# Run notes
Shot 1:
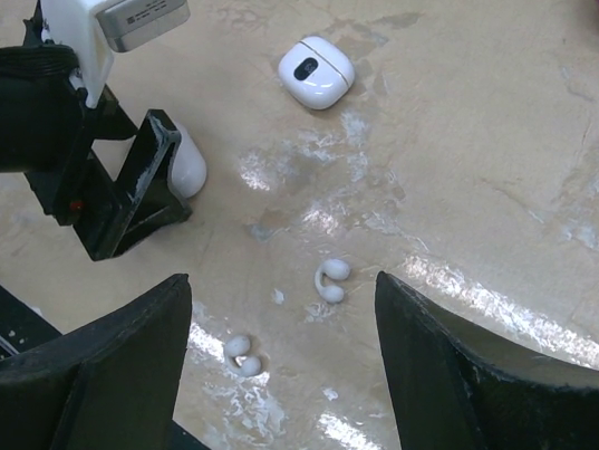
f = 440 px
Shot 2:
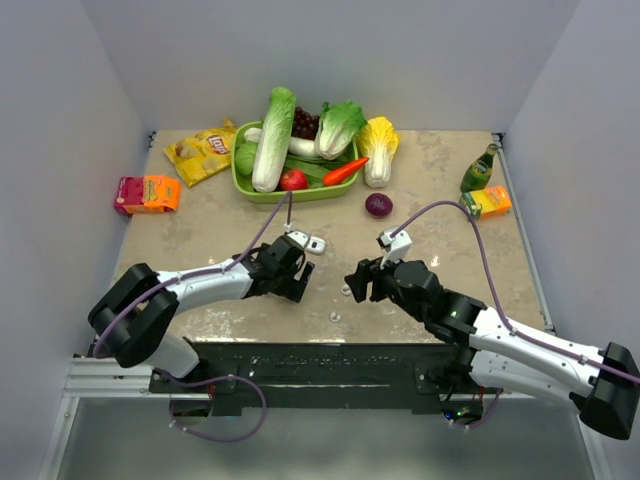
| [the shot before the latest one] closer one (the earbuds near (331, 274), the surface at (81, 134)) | the surface at (81, 134) |
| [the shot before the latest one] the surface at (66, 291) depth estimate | 33.9 cm |
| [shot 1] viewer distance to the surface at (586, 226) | 26.0 cm |
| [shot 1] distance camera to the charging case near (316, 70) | 30.6 cm |
